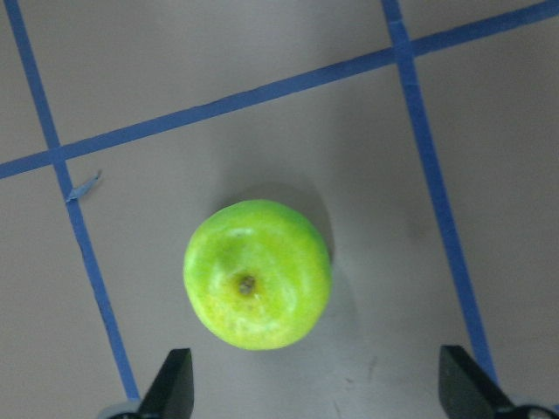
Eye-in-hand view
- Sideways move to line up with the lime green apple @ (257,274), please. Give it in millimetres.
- left by 26 mm
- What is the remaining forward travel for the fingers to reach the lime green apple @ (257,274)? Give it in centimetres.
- approx. 5.6 cm
